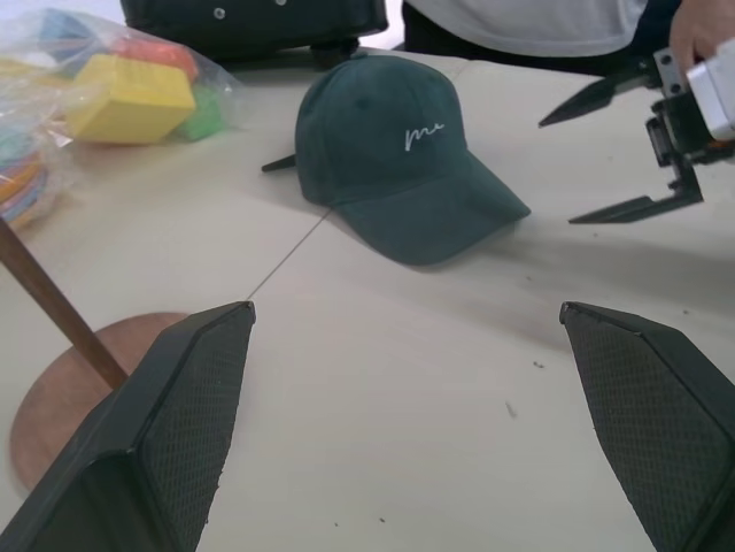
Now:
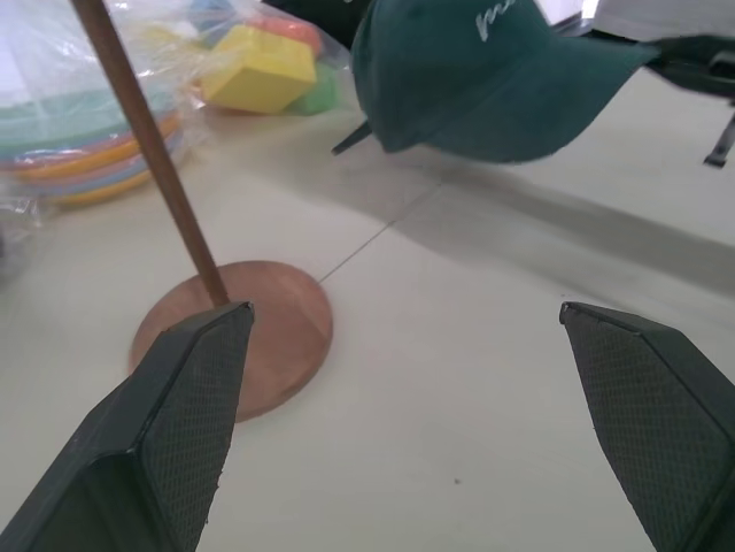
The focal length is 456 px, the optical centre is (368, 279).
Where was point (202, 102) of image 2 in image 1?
[69, 139]
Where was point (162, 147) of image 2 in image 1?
[2, 224]
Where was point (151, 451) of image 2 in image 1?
on the gripper
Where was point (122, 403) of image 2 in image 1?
on the gripper
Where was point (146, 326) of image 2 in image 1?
[25, 407]
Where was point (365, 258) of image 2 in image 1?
[265, 293]
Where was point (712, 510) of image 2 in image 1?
on the gripper
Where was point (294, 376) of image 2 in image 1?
hidden
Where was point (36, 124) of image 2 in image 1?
out of view
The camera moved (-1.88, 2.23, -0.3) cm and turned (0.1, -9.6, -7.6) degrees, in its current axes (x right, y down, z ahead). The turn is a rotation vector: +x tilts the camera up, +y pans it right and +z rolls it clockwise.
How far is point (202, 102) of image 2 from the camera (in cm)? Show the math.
Same point in image 1: (69, 139)
Lens distortion: small
Without the rotation = (69, 139) rotated by (-0.1, 9.6, 7.6) degrees = (187, 121)
Parallax in y = 121 - 102 = 19 px
Pixels from centre = 121 - 279 = -158 px
Depth = (focal length · move down - pixels from centre · move ahead) / parallax = (456 · 2.23 - (-158) · (-0.3)) / 19 = (1016.88 - 47.4) / 19 = 969.48 / 19 = 51.0 cm
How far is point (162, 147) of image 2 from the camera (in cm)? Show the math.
Same point in image 1: (2, 224)
Lens distortion: small
Without the rotation = (2, 224) rotated by (-0.1, 9.6, 7.6) degrees = (122, 192)
Parallax in y = 192 - 147 = 45 px
Pixels from centre = 192 - 279 = -87 px
Depth = (focal length · move down - pixels from centre · move ahead) / parallax = (456 · 2.23 - (-87) · (-0.3)) / 45 = (1016.88 - 26.1) / 45 = 990.78 / 45 = 22.0 cm
